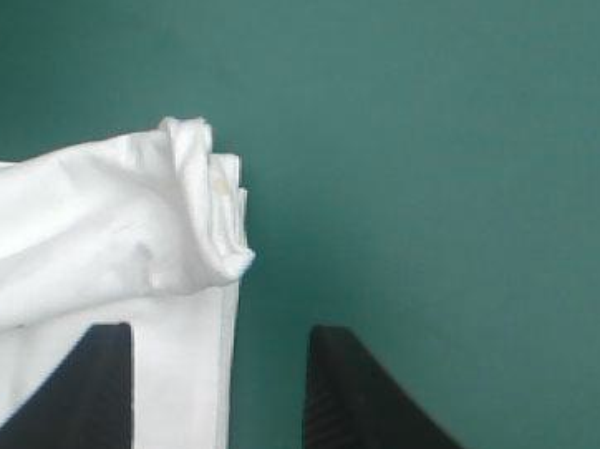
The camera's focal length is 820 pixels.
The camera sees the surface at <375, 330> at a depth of 11.5 in.
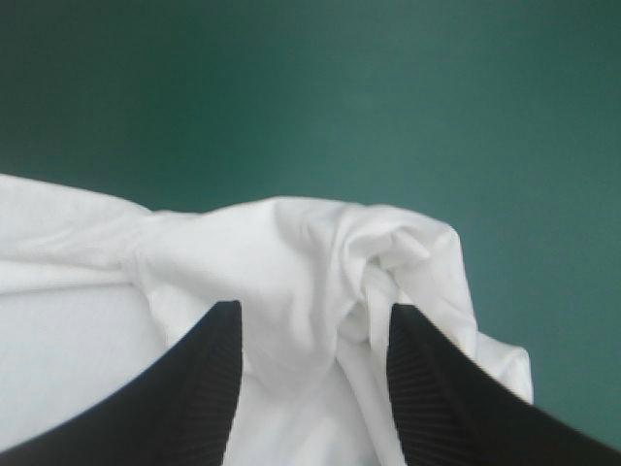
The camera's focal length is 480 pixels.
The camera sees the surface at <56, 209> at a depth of 11.3 in.
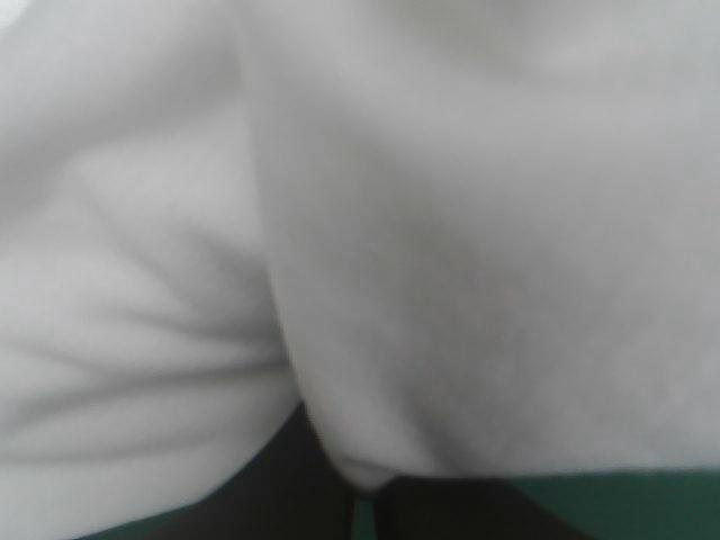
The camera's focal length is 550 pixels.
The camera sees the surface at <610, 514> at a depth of 5.1 in.
